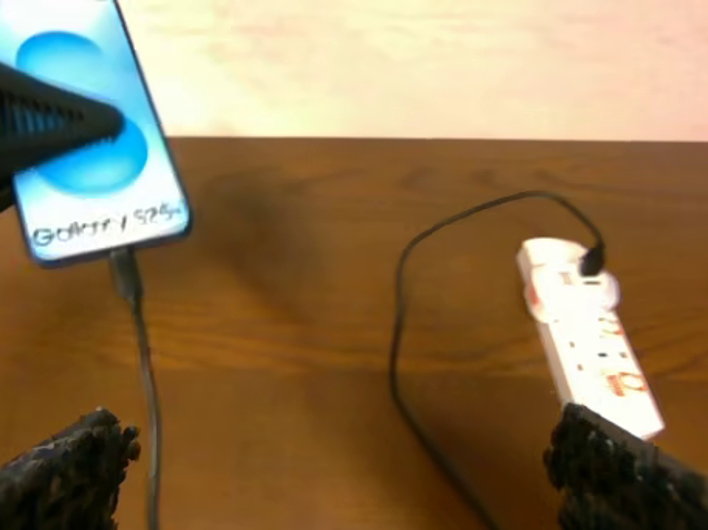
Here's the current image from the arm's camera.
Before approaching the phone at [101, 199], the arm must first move 4in left and 0in up.
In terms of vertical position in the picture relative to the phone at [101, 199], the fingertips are further down.
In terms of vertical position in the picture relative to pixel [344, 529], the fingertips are further up.
